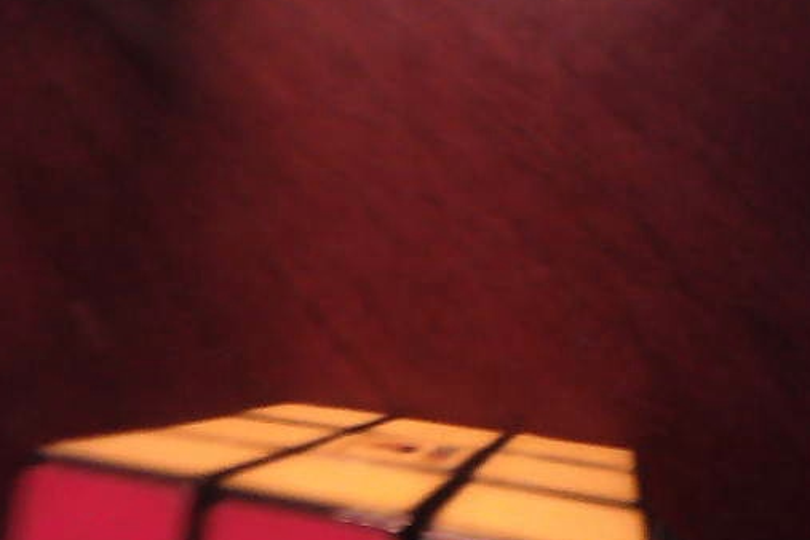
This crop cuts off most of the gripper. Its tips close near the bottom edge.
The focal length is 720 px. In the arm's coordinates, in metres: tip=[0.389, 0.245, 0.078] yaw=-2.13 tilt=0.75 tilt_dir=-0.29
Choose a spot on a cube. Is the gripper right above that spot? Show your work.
Cube: at (344, 529)
Spot straight below the gripper: (363, 537)
Gap right in the image ~ 0.011 m (as if seen from straight overhead; perspective puts the point's pixel left of the landing spot)
Gap up in the image ~ 0.008 m
Image right, in the arm's axes = (cos(yaw), sin(yaw)) = (cos(-2.13), sin(-2.13)) = (-0.531, -0.848)
Image up, in the arm's axes = (-sin(yaw), cos(yaw)) = (0.848, -0.531)
Move = gap right * image right + gap up * image up = 0.011 * (-0.531, -0.848) + 0.008 * (0.848, -0.531) = (0.001, -0.014) m
New position = tip + move = (0.389, 0.245) + (0.001, -0.014) = (0.390, 0.231) m
Length of the move = sqrt(0.001**2 + (-0.014)**2) = 0.014 m
Lined up (within 0.02 m)? 0.014 < 0.02, so yes
